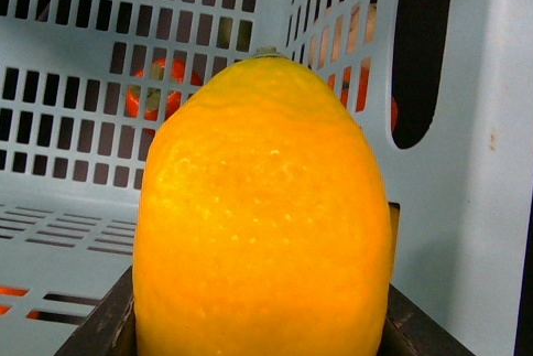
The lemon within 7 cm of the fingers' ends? Yes
